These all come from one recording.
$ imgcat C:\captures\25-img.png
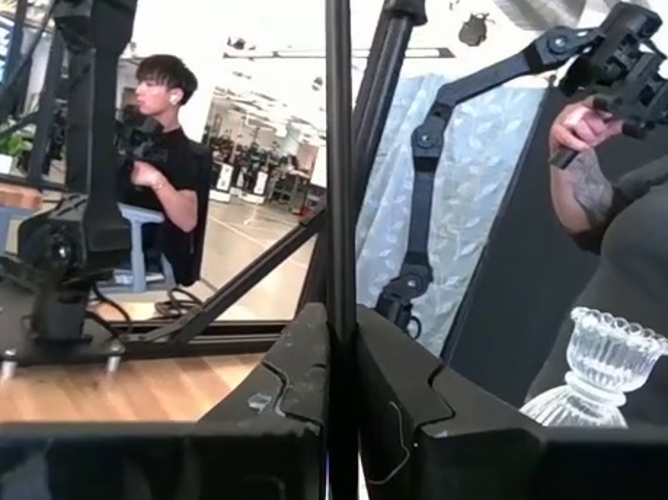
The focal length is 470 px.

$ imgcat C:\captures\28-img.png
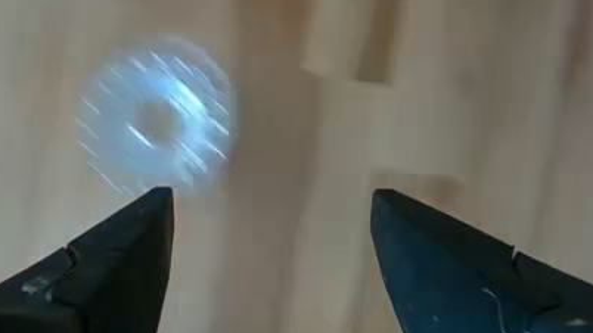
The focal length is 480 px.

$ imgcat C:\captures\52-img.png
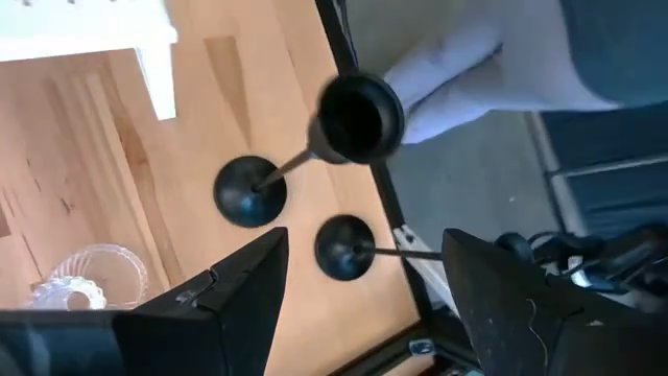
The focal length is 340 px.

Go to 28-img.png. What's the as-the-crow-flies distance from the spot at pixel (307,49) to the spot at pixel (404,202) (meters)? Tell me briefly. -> Approximately 0.141 m.
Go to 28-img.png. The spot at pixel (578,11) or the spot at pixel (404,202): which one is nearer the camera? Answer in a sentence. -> The spot at pixel (404,202) is nearer.
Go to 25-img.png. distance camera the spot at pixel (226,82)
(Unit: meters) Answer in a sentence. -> It's about 4.532 m away.
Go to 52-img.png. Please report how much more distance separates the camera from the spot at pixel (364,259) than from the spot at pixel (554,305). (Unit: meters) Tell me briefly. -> 0.290 m more distance.
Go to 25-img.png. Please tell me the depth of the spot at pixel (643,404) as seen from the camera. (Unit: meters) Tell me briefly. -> Looks like 0.676 m.
